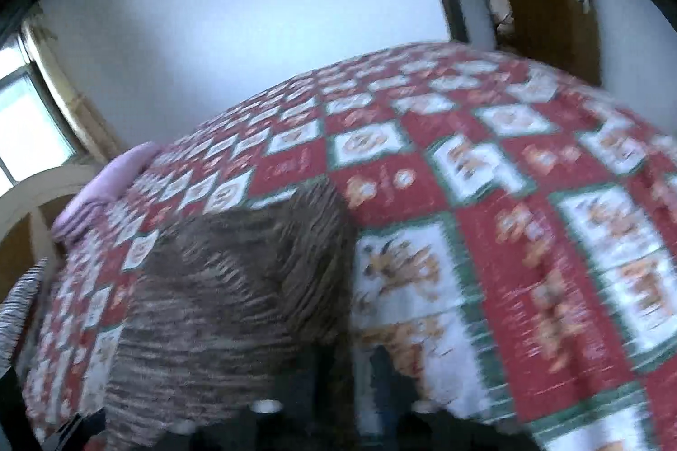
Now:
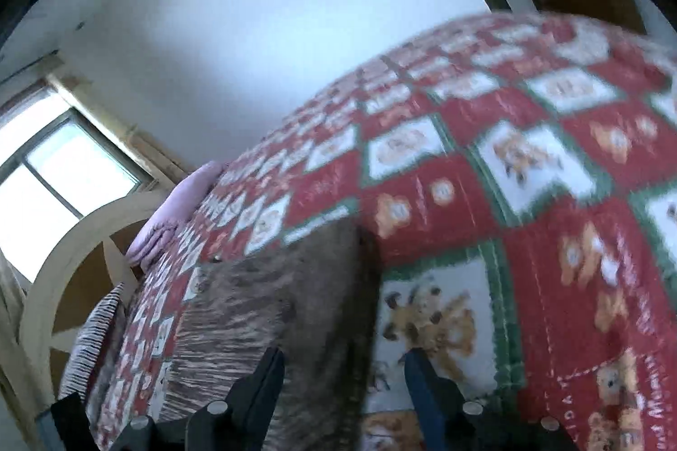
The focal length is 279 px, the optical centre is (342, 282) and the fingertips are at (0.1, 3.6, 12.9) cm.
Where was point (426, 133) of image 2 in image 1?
[388, 135]
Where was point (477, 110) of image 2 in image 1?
[432, 124]
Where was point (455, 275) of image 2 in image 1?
[421, 234]
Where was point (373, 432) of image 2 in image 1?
[368, 346]
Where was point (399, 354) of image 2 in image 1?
[380, 286]
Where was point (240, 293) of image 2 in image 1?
[220, 239]
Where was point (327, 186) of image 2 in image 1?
[293, 167]
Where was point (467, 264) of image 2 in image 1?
[430, 227]
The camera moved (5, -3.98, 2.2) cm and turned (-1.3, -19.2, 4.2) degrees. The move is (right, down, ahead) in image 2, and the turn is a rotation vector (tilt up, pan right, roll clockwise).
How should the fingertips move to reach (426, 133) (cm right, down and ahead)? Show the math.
Match in image 1: (388, 135)
Lens distortion: too large to triangulate
Estimated depth ≈ 21.9 cm
Right of the camera ≈ 7.7 cm
Down from the camera ≈ -13.5 cm
Offset = (right, down, depth) − fingertips = (7.7, -13.5, 21.9) − (0.1, 3.6, 12.9) = (7.6, -17.1, 9.0) cm
If I closed now, would that point be between the fingertips? no
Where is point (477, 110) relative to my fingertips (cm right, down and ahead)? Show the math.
Match in image 1: (432, 124)
Lens distortion: too large to triangulate
Estimated depth ≈ 19.4 cm
Right of the camera ≈ 12.1 cm
Down from the camera ≈ -15.4 cm
Offset = (right, down, depth) − fingertips = (12.1, -15.4, 19.4) − (0.1, 3.6, 12.9) = (12.0, -19.0, 6.5) cm
If I closed now, would that point be between the fingertips? no
